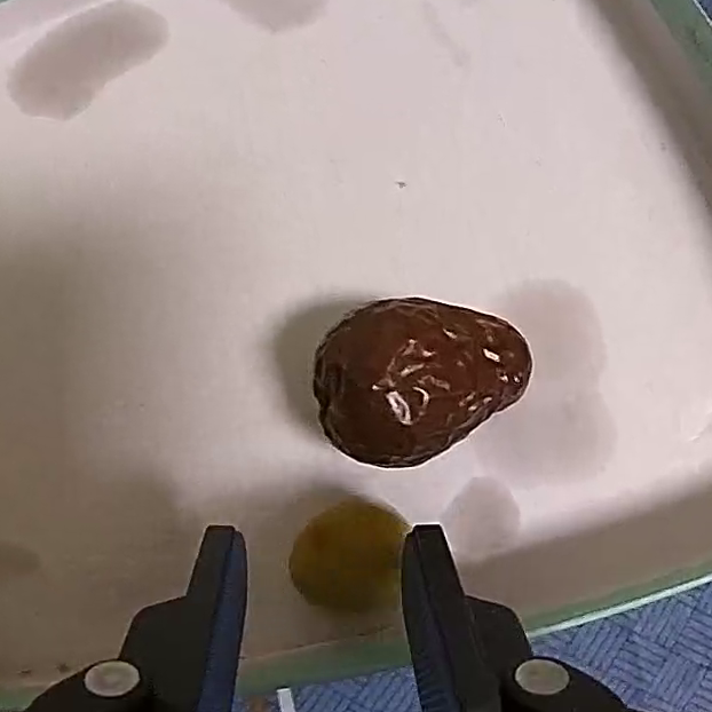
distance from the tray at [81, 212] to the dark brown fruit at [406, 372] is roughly 11.5 cm
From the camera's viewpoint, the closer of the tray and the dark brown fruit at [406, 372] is the dark brown fruit.
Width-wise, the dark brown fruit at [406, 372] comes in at 4.2 cm.
